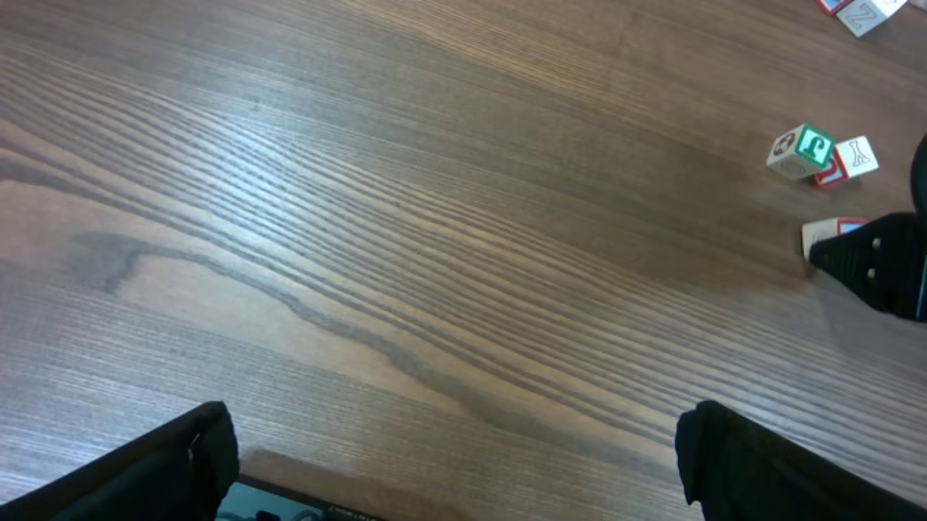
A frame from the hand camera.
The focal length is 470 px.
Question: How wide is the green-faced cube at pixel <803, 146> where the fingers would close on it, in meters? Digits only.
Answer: 0.042

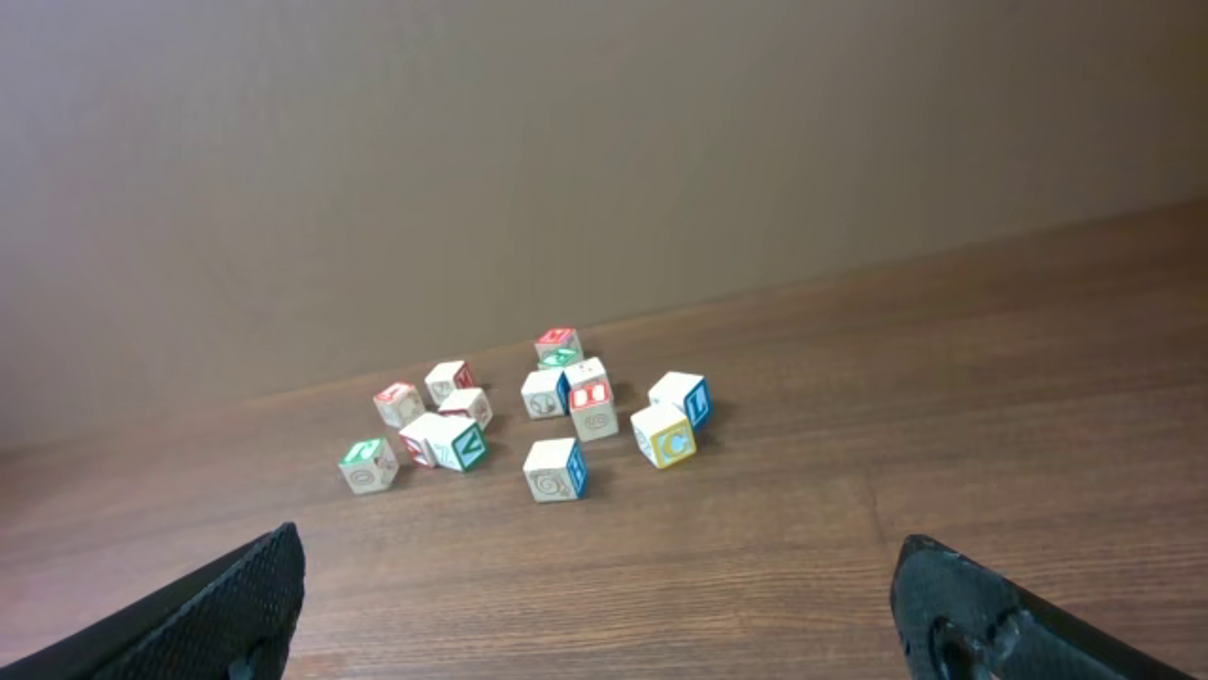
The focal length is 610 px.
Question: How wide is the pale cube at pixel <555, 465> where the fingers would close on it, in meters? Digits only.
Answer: 0.039

